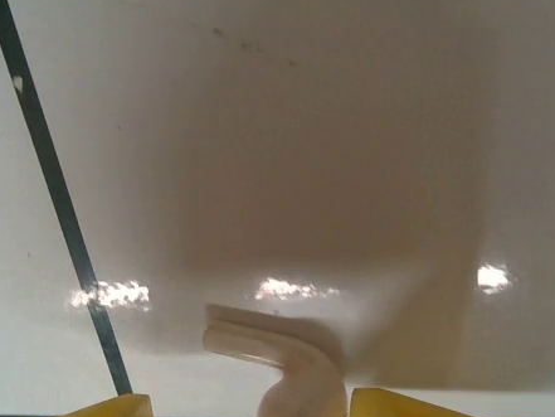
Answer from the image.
How far away from the viewer does the spot at pixel [156, 5] sit?
[1] 2.9 in
[2] 1.8 in
1
Where along the depth axis is the spot at pixel [106, 325], counting from the camera?
[1] 6.8 in
[2] 4.0 in
2
Give me the range from the camera to the spot at pixel [117, 353].
[1] 4.1 in
[2] 2.0 in
1
